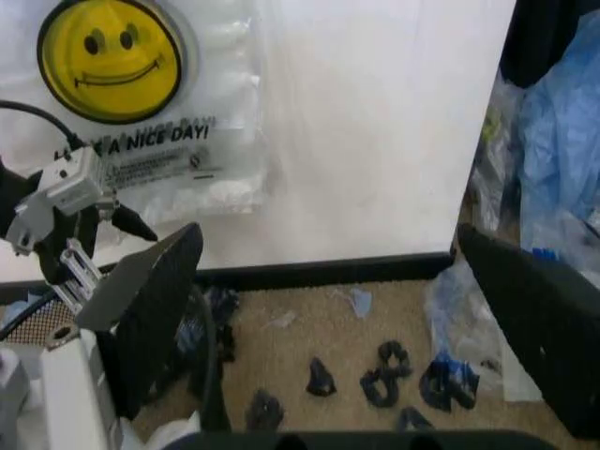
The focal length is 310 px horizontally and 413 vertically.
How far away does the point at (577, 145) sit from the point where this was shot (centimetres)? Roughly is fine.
Somewhere near 57 centimetres.

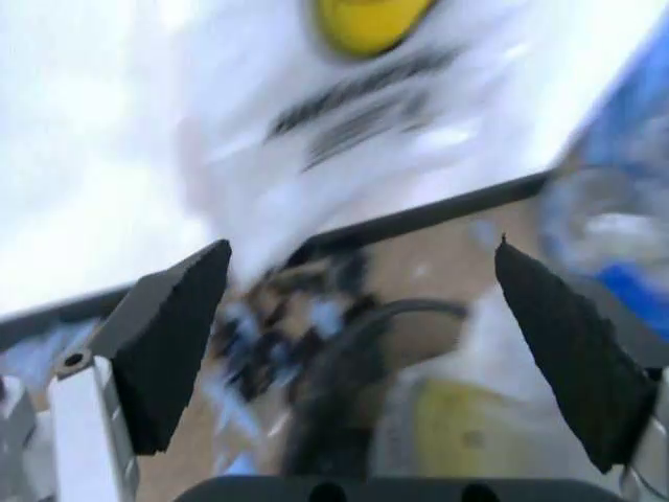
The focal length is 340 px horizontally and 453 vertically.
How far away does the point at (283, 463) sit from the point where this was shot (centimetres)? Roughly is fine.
Somewhere near 44 centimetres.

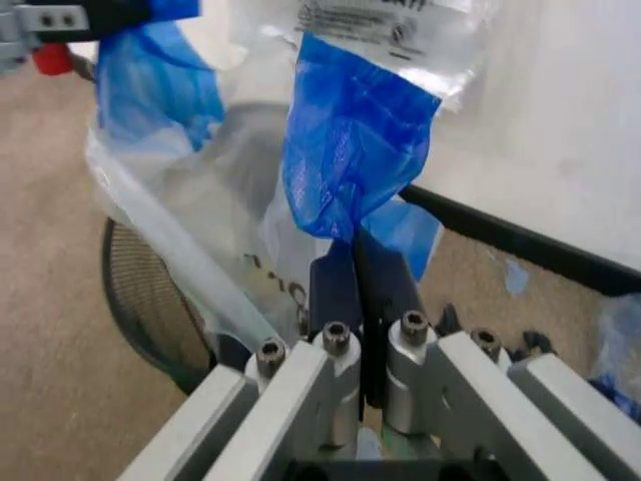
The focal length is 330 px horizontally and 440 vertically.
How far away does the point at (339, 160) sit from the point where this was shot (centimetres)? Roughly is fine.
Somewhere near 10 centimetres.

